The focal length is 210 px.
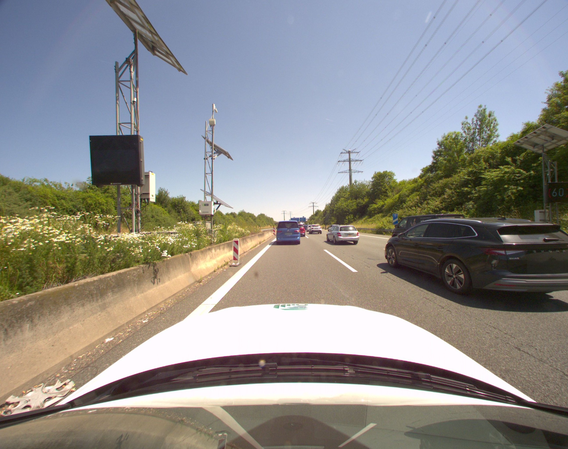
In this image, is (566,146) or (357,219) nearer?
(566,146)

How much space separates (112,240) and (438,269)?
6810 mm

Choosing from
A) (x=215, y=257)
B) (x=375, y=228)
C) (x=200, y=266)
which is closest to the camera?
(x=200, y=266)

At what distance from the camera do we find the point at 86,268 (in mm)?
3219

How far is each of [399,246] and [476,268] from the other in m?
2.78

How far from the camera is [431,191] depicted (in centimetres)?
2836

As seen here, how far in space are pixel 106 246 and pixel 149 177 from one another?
2659mm

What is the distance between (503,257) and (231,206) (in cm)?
1072

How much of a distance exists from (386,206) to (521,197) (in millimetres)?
24796

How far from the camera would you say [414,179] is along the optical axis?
41694mm

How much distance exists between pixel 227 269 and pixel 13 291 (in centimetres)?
512

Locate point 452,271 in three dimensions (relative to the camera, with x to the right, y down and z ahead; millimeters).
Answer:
(3560, 1021, 4603)

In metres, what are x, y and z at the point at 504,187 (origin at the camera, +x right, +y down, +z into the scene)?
(17.47, -2.88, 17.15)

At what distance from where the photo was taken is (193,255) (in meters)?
5.98

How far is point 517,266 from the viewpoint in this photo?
143 inches

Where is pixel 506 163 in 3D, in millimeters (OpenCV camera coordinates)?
(20408, -5520, 19845)

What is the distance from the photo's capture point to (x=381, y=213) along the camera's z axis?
41.8 meters

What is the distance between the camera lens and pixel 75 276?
10.4 feet

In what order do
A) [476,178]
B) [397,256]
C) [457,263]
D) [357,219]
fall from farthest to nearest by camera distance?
[357,219], [476,178], [397,256], [457,263]

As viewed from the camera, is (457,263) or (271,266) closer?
(457,263)

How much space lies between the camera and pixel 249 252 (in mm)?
11914

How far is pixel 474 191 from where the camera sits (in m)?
20.4

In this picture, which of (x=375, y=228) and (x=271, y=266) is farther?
(x=375, y=228)
